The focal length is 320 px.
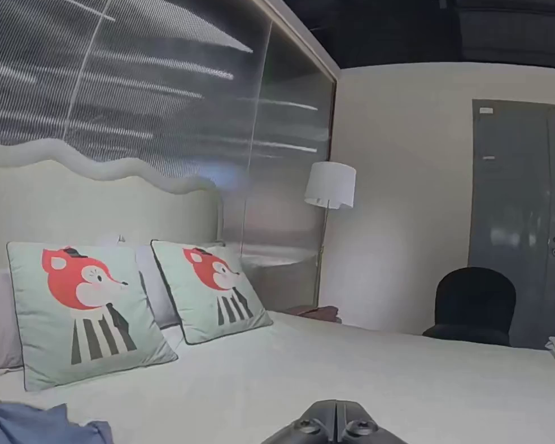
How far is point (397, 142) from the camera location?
278.4 centimetres

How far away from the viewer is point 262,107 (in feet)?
7.24

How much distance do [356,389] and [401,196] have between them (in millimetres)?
2327

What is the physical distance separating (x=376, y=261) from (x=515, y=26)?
241.6cm

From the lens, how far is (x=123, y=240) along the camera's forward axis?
4.111ft

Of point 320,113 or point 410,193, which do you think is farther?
point 320,113

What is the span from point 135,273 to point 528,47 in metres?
3.26

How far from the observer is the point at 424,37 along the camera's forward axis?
8.962ft

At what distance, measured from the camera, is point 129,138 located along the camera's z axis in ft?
4.42

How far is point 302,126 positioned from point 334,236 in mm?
1044

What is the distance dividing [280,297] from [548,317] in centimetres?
227.7

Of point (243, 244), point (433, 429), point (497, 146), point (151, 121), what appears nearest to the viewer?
point (433, 429)

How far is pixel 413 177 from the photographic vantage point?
8.762ft

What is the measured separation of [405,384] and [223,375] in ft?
1.51

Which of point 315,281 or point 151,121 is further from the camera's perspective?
point 315,281

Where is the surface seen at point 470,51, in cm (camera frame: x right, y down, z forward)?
(166.5, -166.9, 236.0)

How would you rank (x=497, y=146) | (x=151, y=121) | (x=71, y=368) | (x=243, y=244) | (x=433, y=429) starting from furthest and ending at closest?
(x=497, y=146) → (x=243, y=244) → (x=151, y=121) → (x=71, y=368) → (x=433, y=429)

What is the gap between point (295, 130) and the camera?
2.59 metres

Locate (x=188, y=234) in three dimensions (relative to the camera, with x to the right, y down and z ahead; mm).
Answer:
(-441, 55, 1568)

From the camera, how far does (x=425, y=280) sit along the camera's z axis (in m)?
2.50

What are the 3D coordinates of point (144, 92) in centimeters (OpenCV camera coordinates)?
(-64.5, -61.7, 140.0)

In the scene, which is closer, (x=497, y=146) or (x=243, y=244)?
(x=243, y=244)

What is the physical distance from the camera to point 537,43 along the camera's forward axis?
187.1 cm
